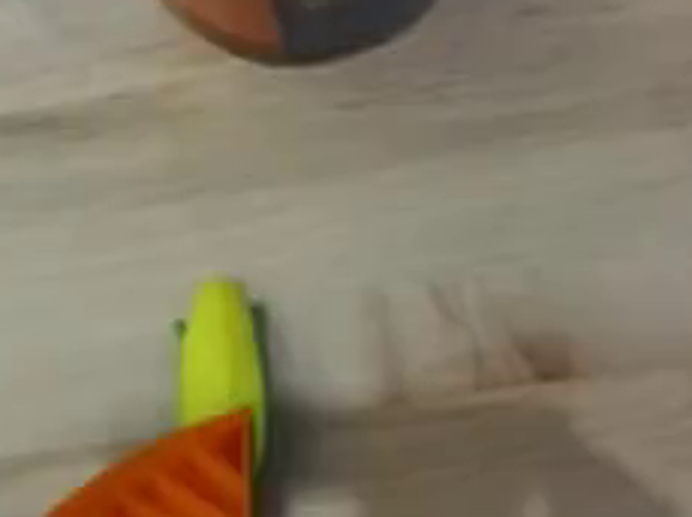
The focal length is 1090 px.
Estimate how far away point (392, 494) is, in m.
0.420
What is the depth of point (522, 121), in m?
0.432
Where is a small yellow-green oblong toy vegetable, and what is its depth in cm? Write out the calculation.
Location: (218, 359)
Edges: (179, 377), (266, 377)
Span in pixels = 266 - 179 = 87 px
Real span: about 3.2 cm
Depth = focal length * real span / span in pixels = 1090 * 3.2 / 87 = 40.1 cm
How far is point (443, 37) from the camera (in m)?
0.437
